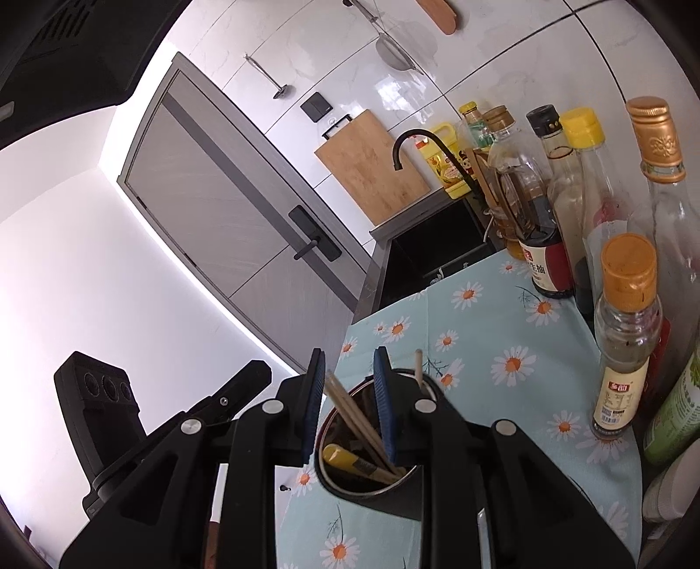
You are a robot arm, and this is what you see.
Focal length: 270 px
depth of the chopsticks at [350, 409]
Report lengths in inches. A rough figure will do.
around 8in
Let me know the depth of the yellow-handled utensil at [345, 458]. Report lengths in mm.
around 173mm
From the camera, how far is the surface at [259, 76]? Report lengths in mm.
around 736mm
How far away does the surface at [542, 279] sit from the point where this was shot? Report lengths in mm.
around 296mm
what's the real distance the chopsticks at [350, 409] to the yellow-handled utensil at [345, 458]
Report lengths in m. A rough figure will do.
around 0.04m
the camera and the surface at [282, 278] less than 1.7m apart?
yes
